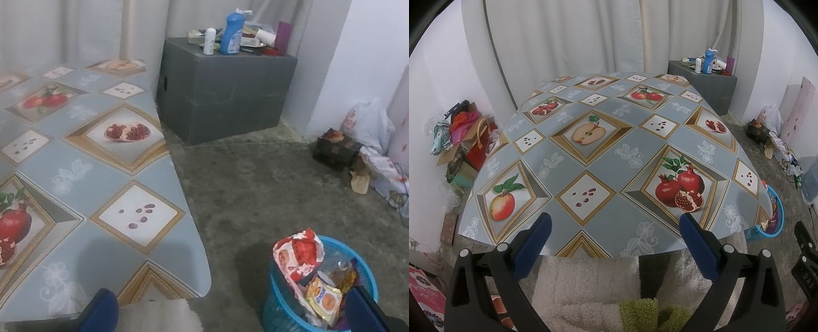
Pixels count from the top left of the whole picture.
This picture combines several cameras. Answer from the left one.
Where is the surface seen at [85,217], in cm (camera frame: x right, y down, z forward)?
(-10.9, 4.3, 24.3)

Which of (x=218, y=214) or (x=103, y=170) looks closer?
(x=103, y=170)

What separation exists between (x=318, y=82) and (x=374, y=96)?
1.224 ft

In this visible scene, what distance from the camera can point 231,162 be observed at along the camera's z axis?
1151mm

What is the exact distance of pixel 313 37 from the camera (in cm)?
123.4

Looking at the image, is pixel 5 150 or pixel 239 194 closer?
pixel 5 150

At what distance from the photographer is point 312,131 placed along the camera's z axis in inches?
54.30

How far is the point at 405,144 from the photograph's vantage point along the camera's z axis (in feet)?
3.812

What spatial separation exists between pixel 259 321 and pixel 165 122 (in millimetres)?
936

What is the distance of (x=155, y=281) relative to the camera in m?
0.199

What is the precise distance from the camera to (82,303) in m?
0.175

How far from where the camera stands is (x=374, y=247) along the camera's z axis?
0.871m

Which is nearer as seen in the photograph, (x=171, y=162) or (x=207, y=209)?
(x=171, y=162)

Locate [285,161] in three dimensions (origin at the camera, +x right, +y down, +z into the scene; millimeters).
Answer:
(350, -25, 1219)

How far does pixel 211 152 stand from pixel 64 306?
1.043m

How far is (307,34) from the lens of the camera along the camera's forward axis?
126.2 centimetres

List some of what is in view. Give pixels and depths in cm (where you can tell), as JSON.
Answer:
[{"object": "concrete floor", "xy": [317, 197], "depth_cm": 104.8}, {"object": "blue basket", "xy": [289, 325]}]

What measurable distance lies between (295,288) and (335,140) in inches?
36.54
